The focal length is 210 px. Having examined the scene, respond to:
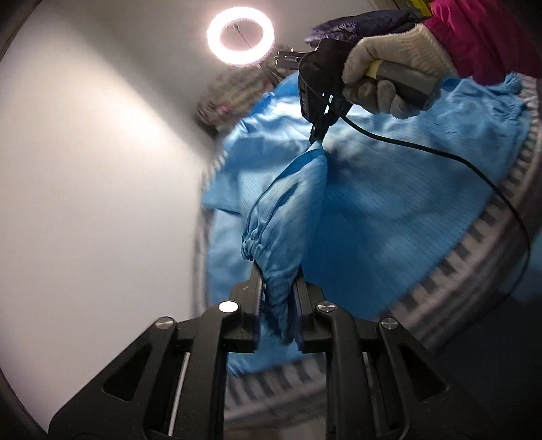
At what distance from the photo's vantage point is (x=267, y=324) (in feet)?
0.334

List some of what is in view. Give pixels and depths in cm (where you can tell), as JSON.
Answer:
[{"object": "white wall", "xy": [85, 169]}, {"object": "big blue coat", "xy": [390, 203], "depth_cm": 18.9}, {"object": "striped bed", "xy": [481, 237]}]

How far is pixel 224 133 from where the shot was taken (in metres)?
1.106

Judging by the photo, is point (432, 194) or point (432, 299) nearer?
point (432, 299)

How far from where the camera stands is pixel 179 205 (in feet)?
1.582

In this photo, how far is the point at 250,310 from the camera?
7.7 cm

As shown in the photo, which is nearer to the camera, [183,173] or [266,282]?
[266,282]

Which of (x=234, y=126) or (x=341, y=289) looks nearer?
(x=341, y=289)

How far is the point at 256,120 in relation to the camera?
2.008 ft

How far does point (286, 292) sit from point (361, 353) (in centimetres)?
5.3

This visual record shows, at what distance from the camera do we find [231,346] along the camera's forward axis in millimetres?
64

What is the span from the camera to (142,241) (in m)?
0.307

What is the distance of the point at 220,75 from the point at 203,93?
152 mm

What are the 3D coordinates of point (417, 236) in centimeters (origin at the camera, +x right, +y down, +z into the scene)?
(13.2, 1.8, 15.1)

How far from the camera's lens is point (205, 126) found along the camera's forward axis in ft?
4.014

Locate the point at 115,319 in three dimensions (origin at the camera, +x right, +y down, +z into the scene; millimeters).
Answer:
(-191, 128, 177)

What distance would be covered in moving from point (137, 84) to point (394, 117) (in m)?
1.056

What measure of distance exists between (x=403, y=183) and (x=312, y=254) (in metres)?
0.129
